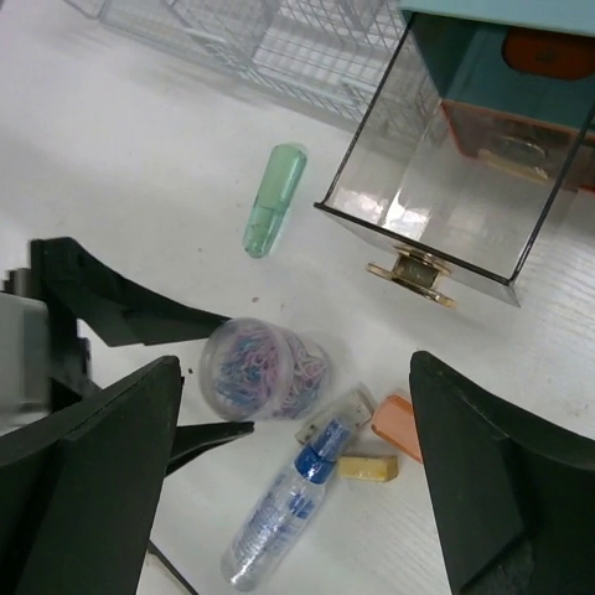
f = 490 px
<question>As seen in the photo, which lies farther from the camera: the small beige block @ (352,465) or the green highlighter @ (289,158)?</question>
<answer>the green highlighter</answer>
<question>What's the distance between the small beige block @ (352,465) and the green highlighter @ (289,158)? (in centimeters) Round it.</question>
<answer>22 cm</answer>
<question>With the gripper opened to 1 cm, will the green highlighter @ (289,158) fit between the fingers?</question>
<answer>nope</answer>
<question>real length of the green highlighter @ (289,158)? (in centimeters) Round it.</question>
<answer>9 cm</answer>
